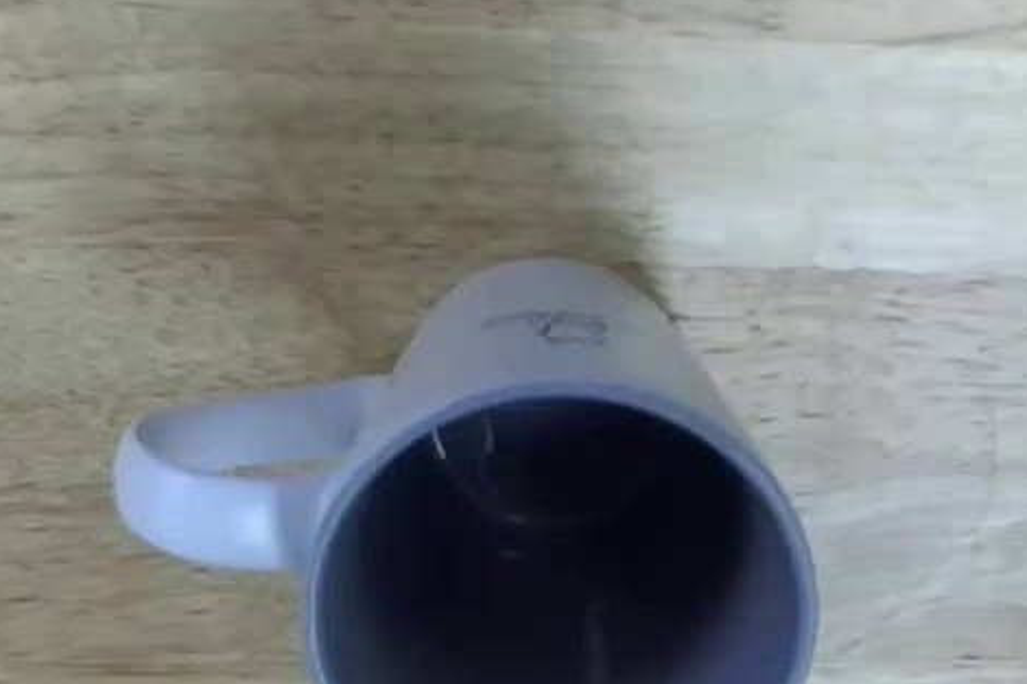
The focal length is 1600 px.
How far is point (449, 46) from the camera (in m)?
0.35
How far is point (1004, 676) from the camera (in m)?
0.43
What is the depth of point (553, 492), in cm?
38.0
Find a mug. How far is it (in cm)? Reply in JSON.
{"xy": [564, 510], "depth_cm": 38.1}
